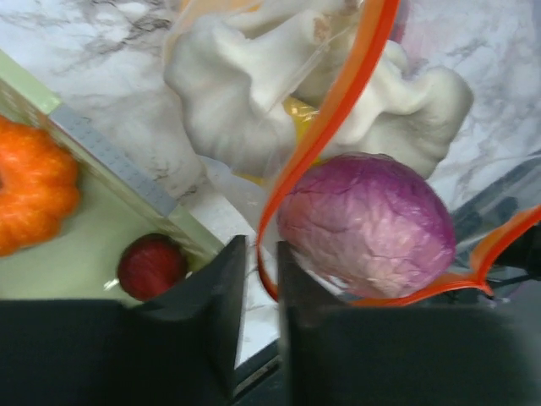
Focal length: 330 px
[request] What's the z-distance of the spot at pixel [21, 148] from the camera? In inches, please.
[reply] Roughly 7.2 in.
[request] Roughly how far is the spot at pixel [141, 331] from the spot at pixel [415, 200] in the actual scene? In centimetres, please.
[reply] About 10.3 cm, straight-line.
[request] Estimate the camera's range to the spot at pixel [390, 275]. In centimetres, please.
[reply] About 11.8 cm from the camera.
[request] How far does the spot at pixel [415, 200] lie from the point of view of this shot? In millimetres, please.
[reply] I'd say 116 mm.
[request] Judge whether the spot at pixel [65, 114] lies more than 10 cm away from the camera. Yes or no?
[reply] Yes
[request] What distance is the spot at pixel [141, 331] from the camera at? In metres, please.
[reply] 0.040 m or so.
